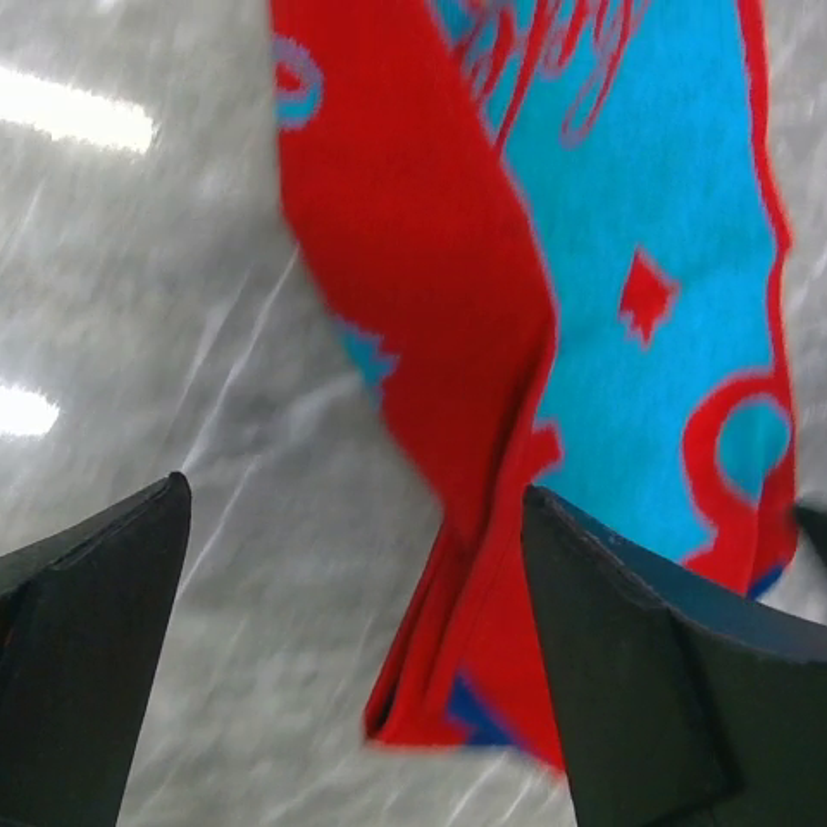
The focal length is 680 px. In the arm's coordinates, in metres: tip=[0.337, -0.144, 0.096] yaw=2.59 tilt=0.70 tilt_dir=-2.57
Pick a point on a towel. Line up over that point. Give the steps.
Towel: pixel (533, 202)
Spot straight below the gripper: (277, 408)
Error right in the picture ~ 0.087 m
Error up in the picture ~ 0.068 m
Picture right, in the arm's axes = (cos(yaw), sin(yaw)) = (cos(2.59), sin(2.59)) = (-0.852, 0.524)
Picture up, in the arm's axes = (-sin(yaw), cos(yaw)) = (-0.524, -0.852)
Move = error right * picture right + error up * picture up = 0.087 * (-0.852, 0.524) + 0.068 * (-0.524, -0.852) = (-0.110, -0.012) m
Goal = tip + move = (0.337, -0.144) + (-0.110, -0.012) = (0.227, -0.156) m
Length of the move = sqrt((-0.110)**2 + (-0.012)**2) = 0.111 m
Lined up to begin with (within 0.02 m)? 0.111 >= 0.02, so no
